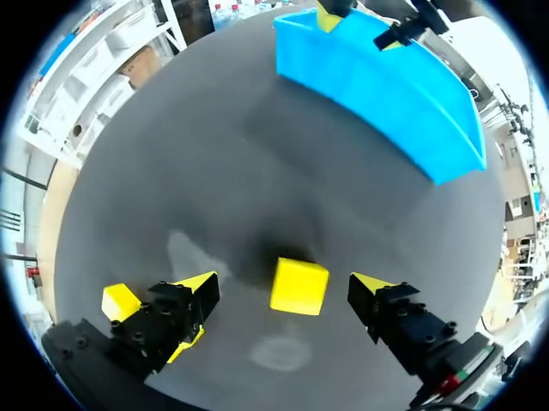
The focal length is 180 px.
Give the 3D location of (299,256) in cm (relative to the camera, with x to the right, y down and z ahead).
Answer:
(1.3, 3.6, 13.4)

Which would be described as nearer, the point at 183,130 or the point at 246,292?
the point at 246,292

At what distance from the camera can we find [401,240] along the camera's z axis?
14.0 cm

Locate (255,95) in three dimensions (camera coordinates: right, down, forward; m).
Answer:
(-0.029, -0.118, 0.158)

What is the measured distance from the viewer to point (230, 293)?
0.414 ft

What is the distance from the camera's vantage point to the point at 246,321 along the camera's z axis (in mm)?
122

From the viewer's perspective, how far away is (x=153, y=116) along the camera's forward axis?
15.0 centimetres

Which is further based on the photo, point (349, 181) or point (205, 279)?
point (349, 181)

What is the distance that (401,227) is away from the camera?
14.1cm

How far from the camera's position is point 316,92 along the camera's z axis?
6.37 inches

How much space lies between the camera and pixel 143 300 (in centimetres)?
11.8

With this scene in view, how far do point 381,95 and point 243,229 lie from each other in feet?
0.525

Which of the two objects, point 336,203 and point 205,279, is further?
point 336,203

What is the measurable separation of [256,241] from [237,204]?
33 mm

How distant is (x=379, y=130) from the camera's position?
15.0 centimetres

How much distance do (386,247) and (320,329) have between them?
9.0 cm

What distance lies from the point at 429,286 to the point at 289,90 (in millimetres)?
258

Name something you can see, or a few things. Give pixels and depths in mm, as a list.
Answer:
- single yellow cube (298, 287): 101 mm
